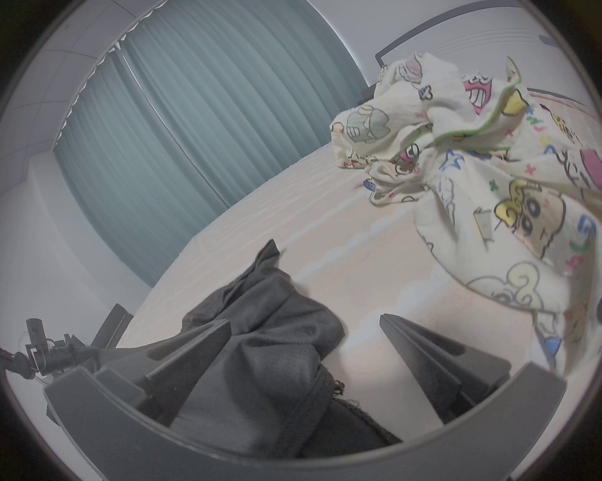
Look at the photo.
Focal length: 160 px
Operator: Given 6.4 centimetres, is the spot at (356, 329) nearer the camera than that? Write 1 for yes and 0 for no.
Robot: 0
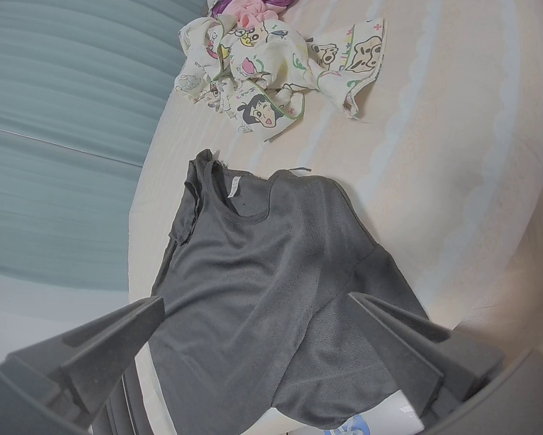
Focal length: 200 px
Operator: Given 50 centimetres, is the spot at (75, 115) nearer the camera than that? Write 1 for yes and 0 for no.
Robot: 0
